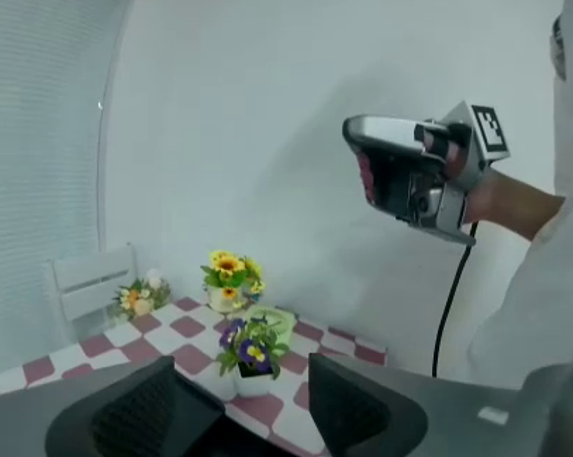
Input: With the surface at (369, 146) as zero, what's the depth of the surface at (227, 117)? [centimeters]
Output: 51.2 cm.
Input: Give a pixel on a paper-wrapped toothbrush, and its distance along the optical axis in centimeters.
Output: I'd need a view that shows the paper-wrapped toothbrush, and this one doesn't.
